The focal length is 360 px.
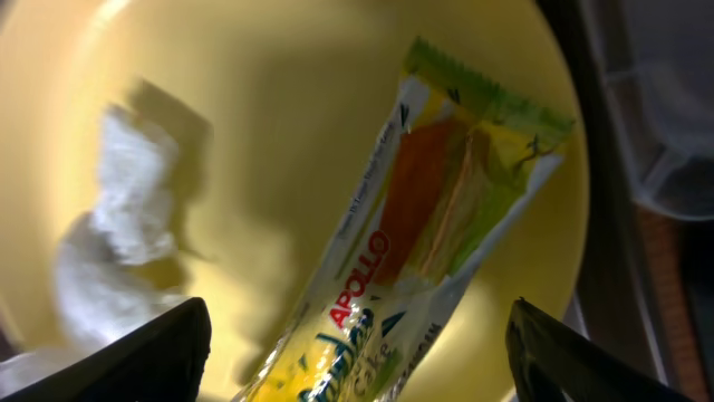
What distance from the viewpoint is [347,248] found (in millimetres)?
108

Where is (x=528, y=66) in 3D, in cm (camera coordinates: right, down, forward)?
(4.8, -3.7, 10.0)

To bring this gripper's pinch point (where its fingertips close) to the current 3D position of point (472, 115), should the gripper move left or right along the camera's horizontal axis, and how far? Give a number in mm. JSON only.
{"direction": "right", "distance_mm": 34}

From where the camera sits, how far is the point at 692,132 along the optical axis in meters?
0.109

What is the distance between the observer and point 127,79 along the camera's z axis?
12.4cm

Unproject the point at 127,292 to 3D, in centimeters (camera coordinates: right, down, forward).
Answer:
(-7.9, 3.2, 12.5)

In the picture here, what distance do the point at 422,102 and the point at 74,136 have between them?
12.0cm

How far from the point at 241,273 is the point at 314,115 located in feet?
0.206

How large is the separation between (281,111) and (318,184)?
0.029 m

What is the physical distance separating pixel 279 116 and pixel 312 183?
0.027m

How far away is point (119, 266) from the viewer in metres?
0.127

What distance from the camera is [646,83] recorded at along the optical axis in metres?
0.109

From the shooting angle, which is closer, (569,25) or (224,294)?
(569,25)

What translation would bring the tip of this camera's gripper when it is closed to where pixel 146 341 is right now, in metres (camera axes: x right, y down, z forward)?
(-0.038, -0.009, -0.028)

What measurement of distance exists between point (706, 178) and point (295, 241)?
13.3cm

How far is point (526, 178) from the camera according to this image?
97 mm

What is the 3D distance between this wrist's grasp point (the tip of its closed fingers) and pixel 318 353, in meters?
0.022

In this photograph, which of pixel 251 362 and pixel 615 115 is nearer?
pixel 615 115

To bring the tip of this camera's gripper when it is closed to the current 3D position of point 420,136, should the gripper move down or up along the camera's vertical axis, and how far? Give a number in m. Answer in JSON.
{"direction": "up", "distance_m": 0.053}

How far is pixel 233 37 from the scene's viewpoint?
124mm

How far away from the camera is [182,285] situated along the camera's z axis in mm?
132

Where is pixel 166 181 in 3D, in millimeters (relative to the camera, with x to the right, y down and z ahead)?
(-67, -6, 130)

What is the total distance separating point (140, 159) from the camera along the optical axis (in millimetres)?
126

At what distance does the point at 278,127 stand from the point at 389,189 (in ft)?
0.165
